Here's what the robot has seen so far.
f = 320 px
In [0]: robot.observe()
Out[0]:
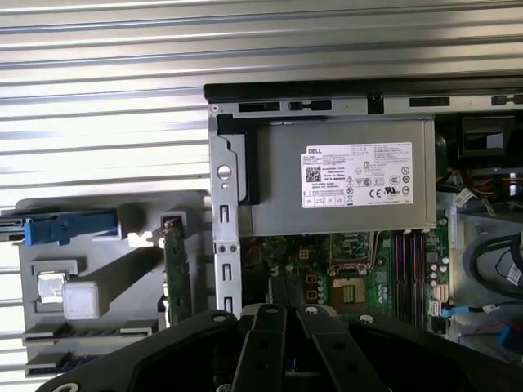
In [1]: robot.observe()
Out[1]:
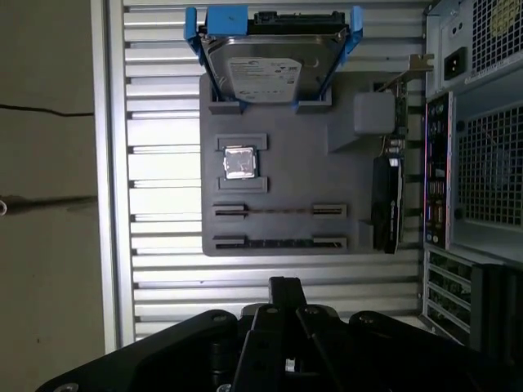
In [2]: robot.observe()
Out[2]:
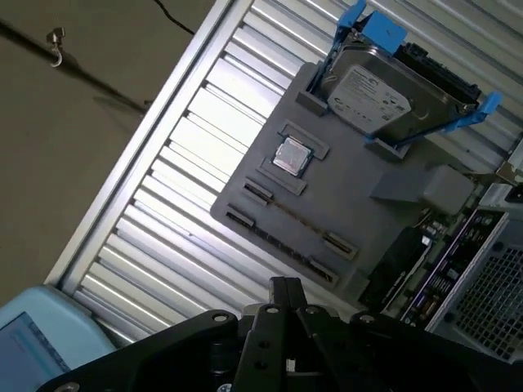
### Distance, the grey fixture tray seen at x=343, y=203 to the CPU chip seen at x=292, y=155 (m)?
0.081 meters.

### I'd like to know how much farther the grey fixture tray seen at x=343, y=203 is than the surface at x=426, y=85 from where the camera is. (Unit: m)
0.148 meters.

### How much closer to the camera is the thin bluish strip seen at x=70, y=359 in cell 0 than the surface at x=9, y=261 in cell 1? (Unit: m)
0.801 meters.

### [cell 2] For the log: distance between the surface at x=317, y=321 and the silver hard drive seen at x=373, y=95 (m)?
0.216 meters.

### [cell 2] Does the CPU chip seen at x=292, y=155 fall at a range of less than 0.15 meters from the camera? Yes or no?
No.

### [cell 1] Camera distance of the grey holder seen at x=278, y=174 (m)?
0.363 meters.

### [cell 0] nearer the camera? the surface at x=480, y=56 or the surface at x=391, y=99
The surface at x=391, y=99.

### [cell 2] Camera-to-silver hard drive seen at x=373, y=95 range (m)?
0.267 meters.

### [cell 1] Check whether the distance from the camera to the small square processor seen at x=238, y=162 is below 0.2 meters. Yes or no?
No.

